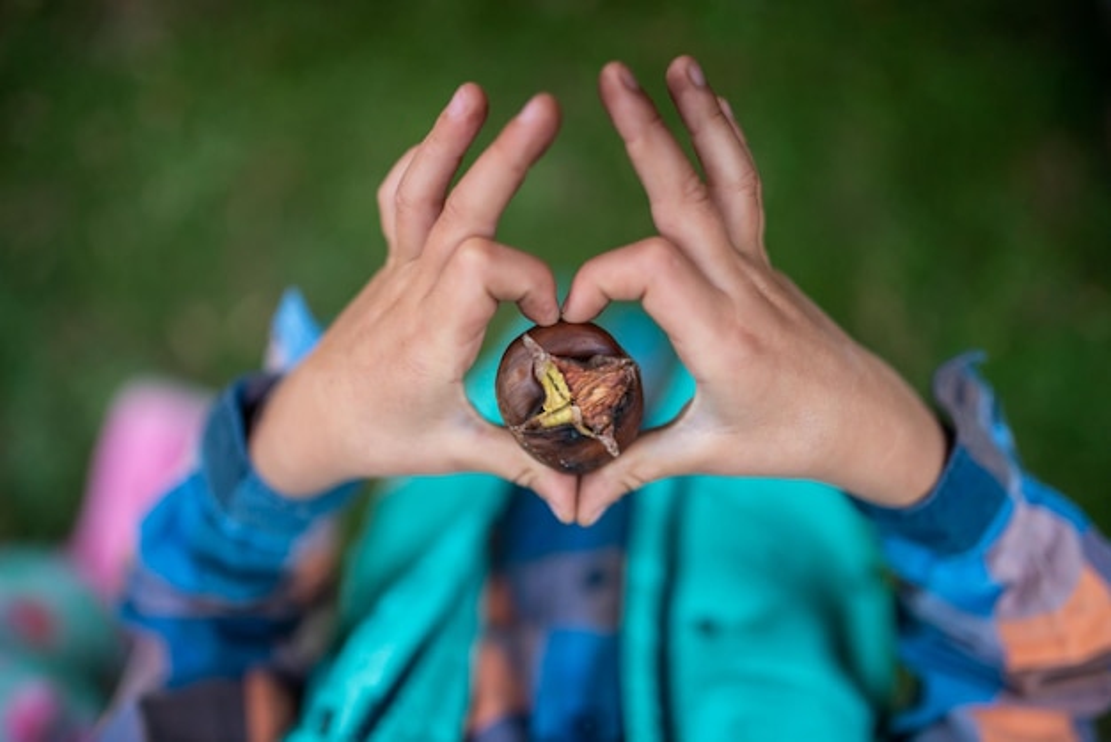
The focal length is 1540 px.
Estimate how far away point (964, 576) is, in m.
0.460
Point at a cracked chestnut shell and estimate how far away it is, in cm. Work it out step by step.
Position in the image: (570, 396)
Edge pixels: (520, 336), (618, 453)
Size in pixels = √((618 - 520)² + (453 - 336)²) = 153 px
True size ≈ 3.6 cm
Depth = focal length × true size / size in pixels = 1540 × 3.6 / 153 = 36.2 cm
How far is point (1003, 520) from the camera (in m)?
0.455
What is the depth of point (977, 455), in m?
0.448
